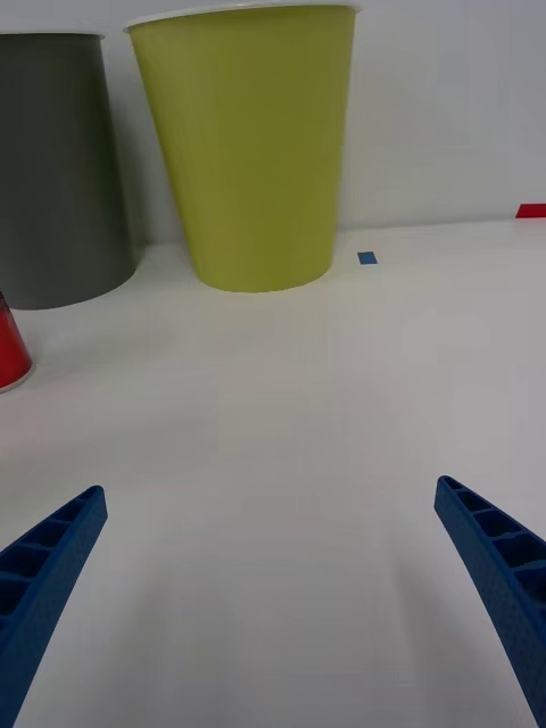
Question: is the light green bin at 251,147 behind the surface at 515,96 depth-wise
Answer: no

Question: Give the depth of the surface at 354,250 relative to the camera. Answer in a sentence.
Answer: Its depth is about 53.8 cm.

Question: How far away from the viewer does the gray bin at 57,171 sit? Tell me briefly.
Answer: Somewhere near 40.1 cm.

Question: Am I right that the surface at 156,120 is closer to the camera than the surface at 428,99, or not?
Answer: yes

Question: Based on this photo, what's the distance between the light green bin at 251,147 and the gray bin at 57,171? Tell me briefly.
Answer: Just about 18.0 cm.

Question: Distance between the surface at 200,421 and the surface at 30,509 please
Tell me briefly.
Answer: Estimated: 11.0 cm.

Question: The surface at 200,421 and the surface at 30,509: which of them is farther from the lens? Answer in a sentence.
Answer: The surface at 200,421 sits farther back.

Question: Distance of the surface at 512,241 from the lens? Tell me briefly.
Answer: Roughly 53.2 cm from the viewpoint.

